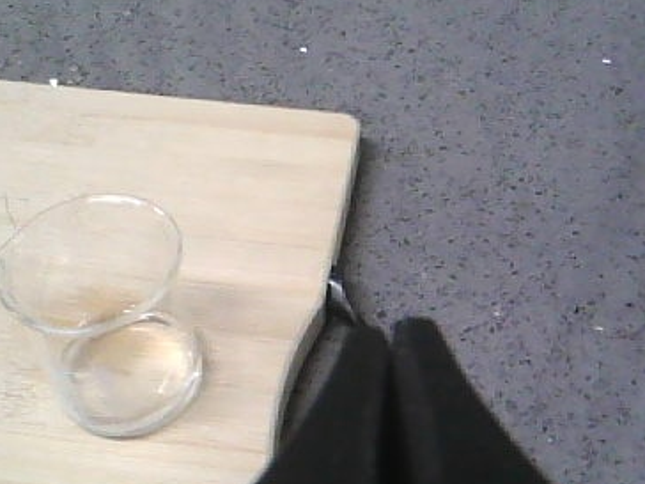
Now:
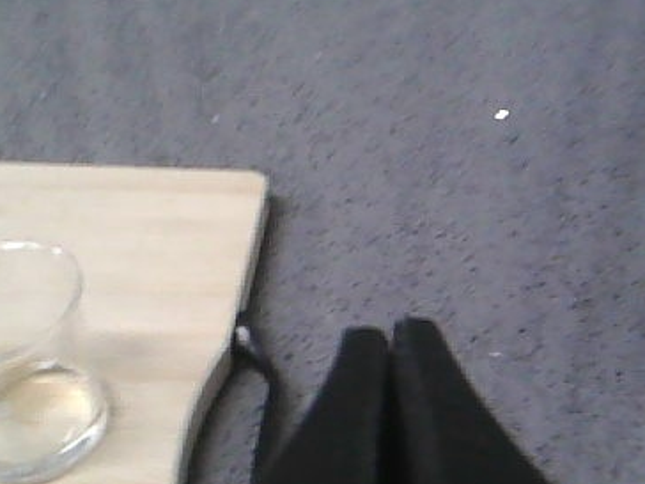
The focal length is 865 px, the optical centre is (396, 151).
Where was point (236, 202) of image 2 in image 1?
[327, 147]
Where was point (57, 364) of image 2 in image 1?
[152, 315]
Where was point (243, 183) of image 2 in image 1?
[335, 126]
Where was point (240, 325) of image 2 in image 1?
[332, 280]
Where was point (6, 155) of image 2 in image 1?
[90, 78]
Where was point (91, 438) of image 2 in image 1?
[186, 393]
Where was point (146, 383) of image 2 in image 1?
[239, 338]
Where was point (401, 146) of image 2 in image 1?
[498, 91]
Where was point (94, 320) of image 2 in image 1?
[185, 265]
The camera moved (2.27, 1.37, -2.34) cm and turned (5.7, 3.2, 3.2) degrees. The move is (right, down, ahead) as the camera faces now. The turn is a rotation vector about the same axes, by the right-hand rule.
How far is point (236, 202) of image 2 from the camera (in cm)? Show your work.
Match in image 1: (327, 147)
Lens distortion: small
Corrected for the turn = (327, 147) rotated by (-5.7, -3.2, -3.2) degrees = (280, 239)
Disparity in x = 280 - 236 = 44 px
Pixels from centre = 280 - 396 = -116 px
Depth = (focal length * move right - pixels from centre * move ahead) / disparity = (865 * 2.27 - (-116) * (-2.34)) / 44 = (1963.55 - 271.44) / 44 = 1692.11 / 44 = 38.5 cm
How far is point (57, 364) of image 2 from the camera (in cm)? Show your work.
Match in image 1: (152, 315)
Lens distortion: small
Corrected for the turn = (152, 315) rotated by (-5.7, -3.2, -3.2) degrees = (104, 425)
Disparity in y = 425 - 364 = 61 px
Pixels from centre = 425 - 151 = 274 px
Depth = (focal length * move down - pixels from centre * move ahead) / disparity = (865 * 1.37 - 274 * (-2.34)) / 61 = (1185.05 - (-641.16)) / 61 = 1826.21 / 61 = 29.9 cm
